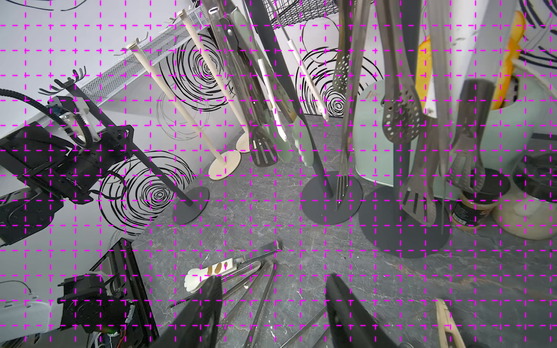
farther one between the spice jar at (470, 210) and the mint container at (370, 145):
mint container
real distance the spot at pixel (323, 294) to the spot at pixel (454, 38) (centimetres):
35.2
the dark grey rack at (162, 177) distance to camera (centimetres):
55.9
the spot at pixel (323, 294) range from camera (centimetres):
33.9
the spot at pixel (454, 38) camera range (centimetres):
11.4
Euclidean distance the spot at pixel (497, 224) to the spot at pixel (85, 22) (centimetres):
99.3
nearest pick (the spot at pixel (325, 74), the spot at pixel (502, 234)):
spot at pixel (502, 234)
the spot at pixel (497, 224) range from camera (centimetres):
30.0
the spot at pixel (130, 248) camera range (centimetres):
67.8
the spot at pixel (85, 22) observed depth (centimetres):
52.6
